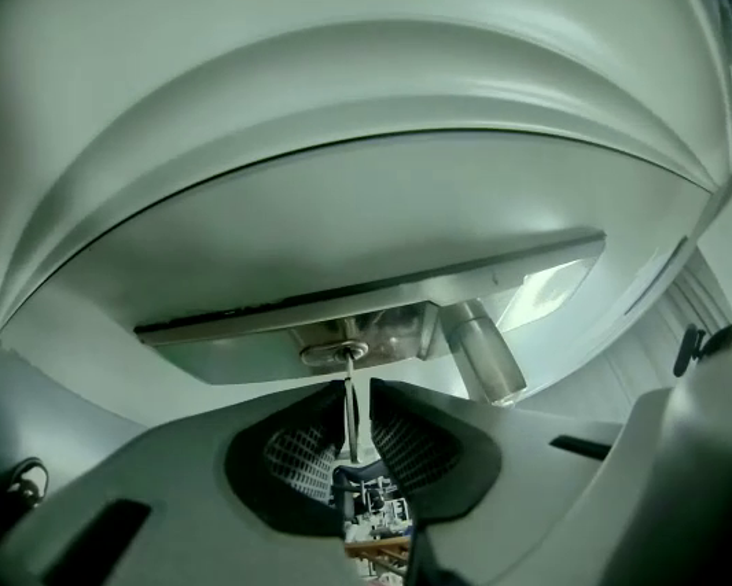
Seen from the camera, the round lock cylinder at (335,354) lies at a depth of 11.3cm.
